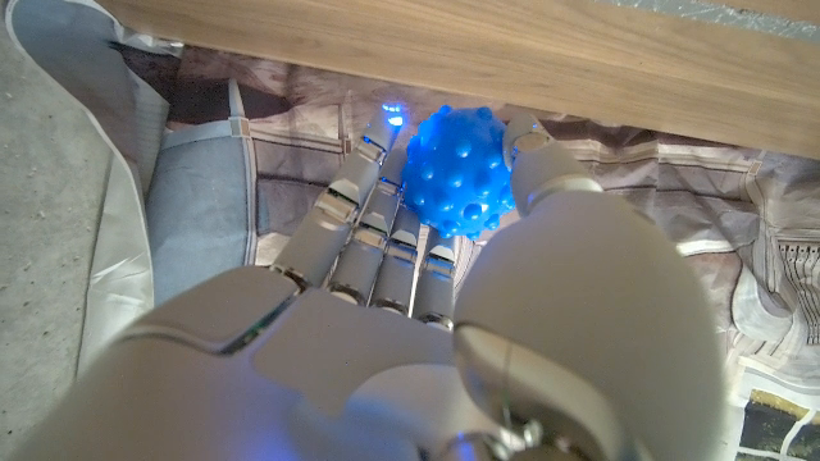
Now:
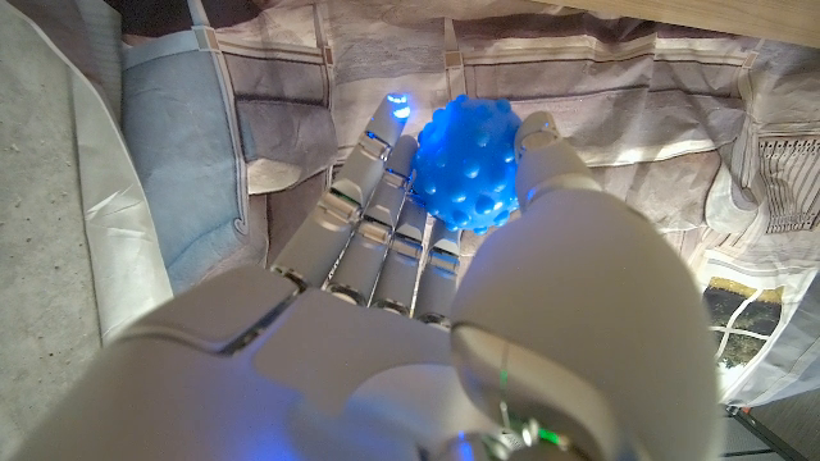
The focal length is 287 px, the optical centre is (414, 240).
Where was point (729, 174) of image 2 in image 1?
[753, 277]
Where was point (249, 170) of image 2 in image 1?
[259, 243]
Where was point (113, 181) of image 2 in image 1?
[125, 248]
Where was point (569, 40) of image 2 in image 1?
[574, 143]
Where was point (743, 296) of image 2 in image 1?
[794, 416]
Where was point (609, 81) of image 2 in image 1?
[615, 180]
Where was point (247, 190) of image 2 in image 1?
[255, 262]
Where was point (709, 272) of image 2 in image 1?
[748, 383]
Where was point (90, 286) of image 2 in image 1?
[74, 353]
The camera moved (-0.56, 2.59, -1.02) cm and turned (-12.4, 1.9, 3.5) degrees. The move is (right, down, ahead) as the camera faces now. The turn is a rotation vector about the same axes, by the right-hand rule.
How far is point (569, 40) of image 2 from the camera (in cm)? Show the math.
Match in image 1: (574, 143)
Lens distortion: small, but non-square pixels can throw off triangulation
Estimated depth ≈ 44.7 cm
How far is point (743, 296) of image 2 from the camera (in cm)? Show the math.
Match in image 1: (794, 416)
Lens distortion: small, but non-square pixels can throw off triangulation
Estimated depth ≈ 66.8 cm
